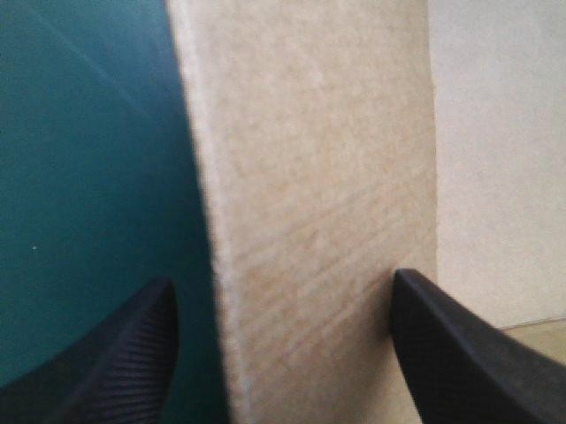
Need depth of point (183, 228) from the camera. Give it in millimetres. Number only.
185

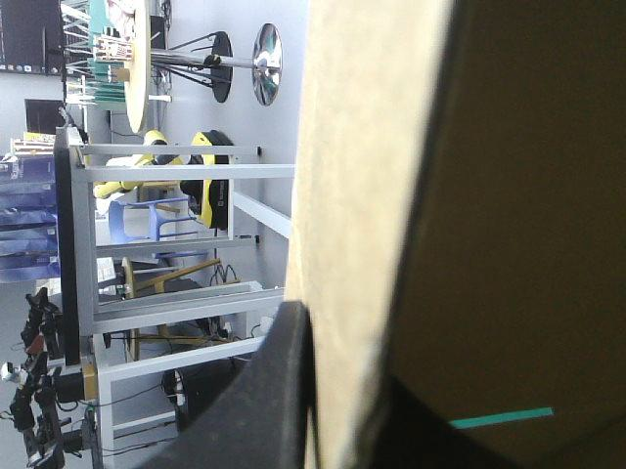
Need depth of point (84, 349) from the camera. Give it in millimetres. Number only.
2117

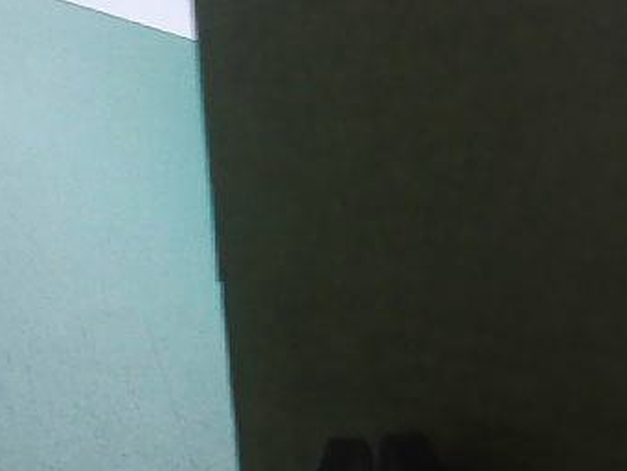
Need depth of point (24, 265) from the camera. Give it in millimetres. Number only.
517

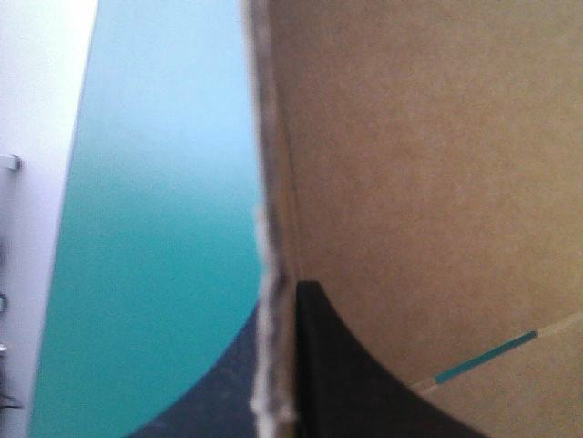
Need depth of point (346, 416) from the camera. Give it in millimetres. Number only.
62

